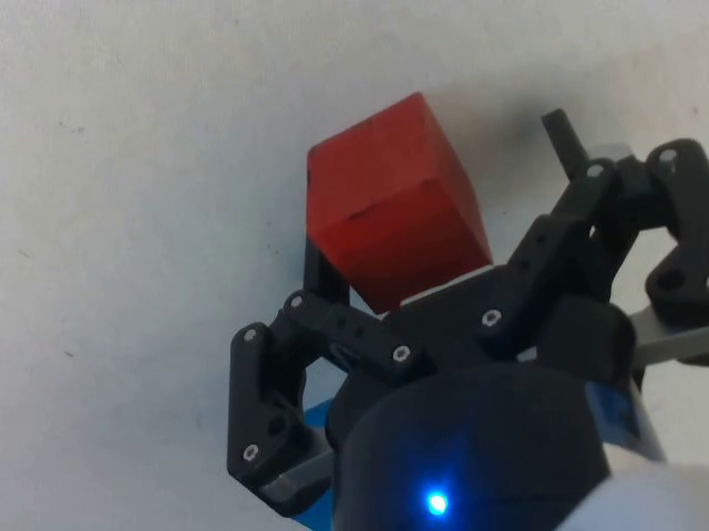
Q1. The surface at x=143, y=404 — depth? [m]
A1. 0.373 m, roughly.

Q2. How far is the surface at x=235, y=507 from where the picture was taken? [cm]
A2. It's roughly 46.3 cm from the lens.

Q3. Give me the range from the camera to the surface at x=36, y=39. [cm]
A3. I'd say 22.3 cm.

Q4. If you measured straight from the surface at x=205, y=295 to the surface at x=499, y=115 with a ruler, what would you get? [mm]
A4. I get 154 mm.

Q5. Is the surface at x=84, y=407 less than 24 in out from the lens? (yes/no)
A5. yes

